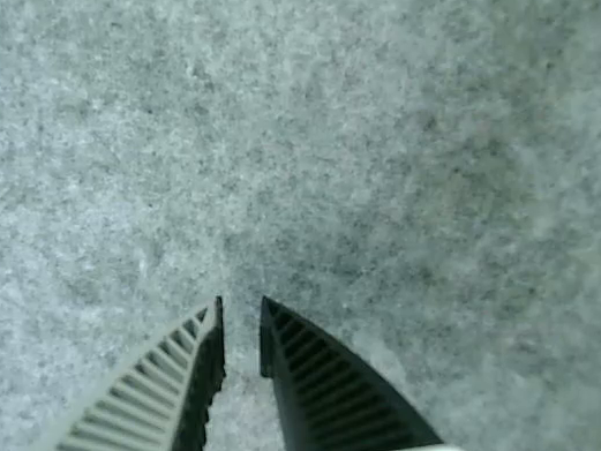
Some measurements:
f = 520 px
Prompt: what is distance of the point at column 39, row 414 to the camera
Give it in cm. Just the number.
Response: 16.1

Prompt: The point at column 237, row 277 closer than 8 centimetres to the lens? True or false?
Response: false

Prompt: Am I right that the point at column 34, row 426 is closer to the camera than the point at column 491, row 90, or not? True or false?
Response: false

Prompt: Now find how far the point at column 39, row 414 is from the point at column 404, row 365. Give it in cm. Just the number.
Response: 11.4

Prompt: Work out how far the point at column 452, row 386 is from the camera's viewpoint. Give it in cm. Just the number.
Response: 15.4

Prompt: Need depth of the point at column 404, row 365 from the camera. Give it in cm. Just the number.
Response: 15.3

